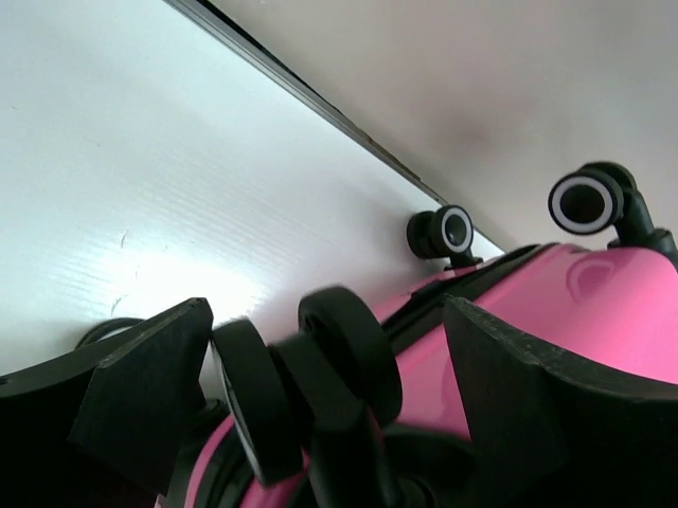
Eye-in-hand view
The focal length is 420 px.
The wheels at 445,231 is the target; the vertical direction the black double wheel at 317,365 needs to travel in the image is up.
In the frame, the black double wheel at 317,365 relative to the wheels at 445,231 is on the left.
Pushing the black double wheel at 317,365 to the wheels at 445,231 moves it, in depth from the camera, farther
